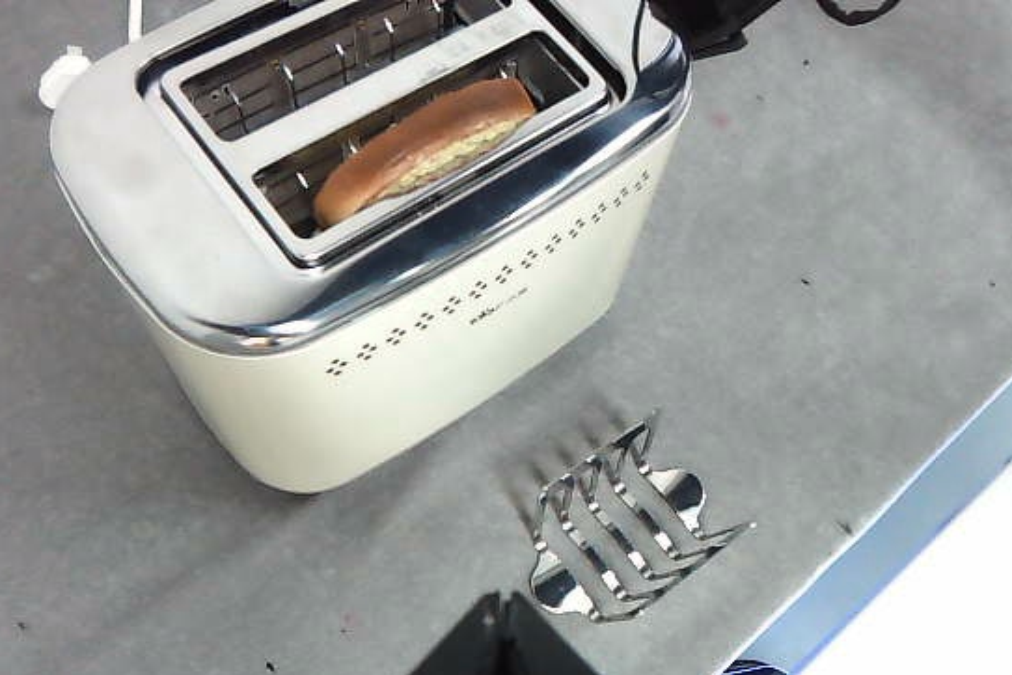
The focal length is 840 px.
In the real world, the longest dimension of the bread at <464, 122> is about 10 centimeters.
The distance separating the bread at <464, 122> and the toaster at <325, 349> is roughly 10 centimeters.
